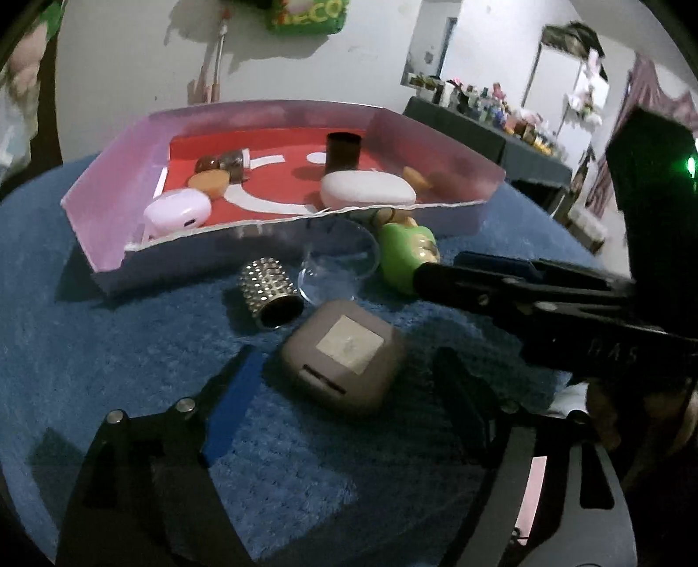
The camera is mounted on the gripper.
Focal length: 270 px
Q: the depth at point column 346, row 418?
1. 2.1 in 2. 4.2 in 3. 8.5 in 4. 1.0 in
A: 2
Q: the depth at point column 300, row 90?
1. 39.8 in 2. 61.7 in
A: 1
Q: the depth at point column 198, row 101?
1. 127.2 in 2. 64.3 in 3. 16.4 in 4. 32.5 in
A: 4
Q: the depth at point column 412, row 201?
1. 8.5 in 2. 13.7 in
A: 1
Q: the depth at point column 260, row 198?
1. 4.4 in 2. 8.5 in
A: 2
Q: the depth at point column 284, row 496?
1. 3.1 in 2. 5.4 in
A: 1
